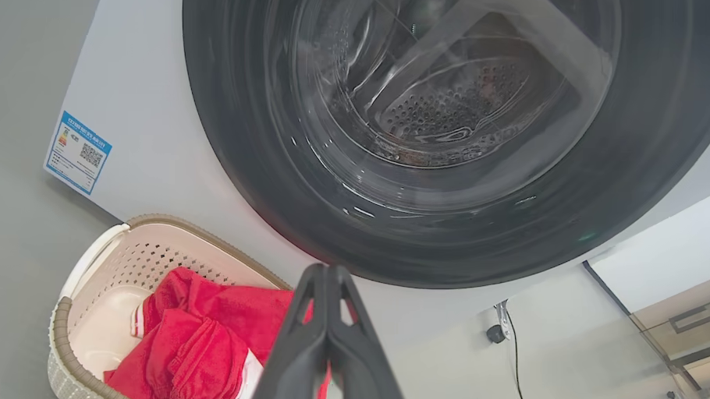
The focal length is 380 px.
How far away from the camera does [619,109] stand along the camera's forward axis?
0.34m

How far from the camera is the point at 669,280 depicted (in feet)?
9.54

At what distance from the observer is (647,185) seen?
341 mm

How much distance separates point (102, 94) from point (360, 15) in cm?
27.1

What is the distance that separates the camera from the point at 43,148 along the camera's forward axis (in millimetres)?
484

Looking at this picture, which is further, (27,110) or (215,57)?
(27,110)

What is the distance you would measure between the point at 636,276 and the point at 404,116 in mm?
3284

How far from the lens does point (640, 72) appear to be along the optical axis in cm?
32.1

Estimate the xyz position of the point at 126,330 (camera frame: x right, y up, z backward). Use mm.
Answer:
(-268, -155, -411)

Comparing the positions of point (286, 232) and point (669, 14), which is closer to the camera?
point (669, 14)

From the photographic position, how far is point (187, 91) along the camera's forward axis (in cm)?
36.9

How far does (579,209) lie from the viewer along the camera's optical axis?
0.37 m

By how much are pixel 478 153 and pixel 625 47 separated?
0.14m

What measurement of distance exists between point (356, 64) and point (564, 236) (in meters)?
0.26

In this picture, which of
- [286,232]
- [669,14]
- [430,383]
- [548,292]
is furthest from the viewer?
[548,292]

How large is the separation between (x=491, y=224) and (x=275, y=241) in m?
0.24

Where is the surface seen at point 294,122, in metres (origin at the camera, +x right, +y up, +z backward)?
(-0.059, 0.073, -0.372)

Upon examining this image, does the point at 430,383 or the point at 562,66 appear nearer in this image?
the point at 562,66

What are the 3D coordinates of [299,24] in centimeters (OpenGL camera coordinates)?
(-5.0, 15.5, -35.0)

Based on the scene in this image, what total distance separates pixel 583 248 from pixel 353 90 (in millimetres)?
270

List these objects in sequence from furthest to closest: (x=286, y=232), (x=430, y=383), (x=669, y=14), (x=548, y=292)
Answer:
(x=548, y=292)
(x=430, y=383)
(x=286, y=232)
(x=669, y=14)

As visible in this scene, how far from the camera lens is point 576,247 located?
1.223 feet

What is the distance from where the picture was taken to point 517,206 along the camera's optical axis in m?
0.39
